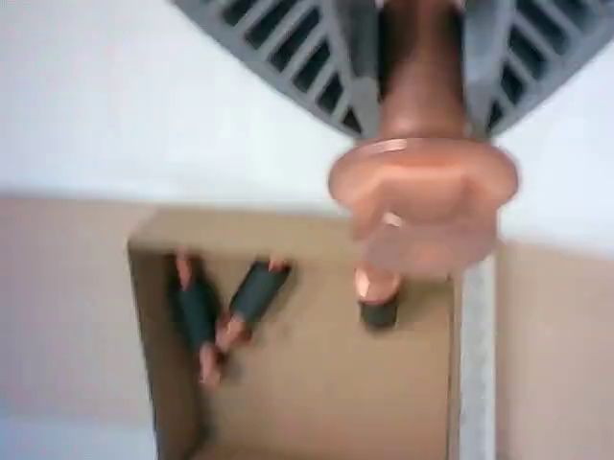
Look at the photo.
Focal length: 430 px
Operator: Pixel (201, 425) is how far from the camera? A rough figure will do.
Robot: The estimated depth of pixel (201, 425) from the camera is 34cm.
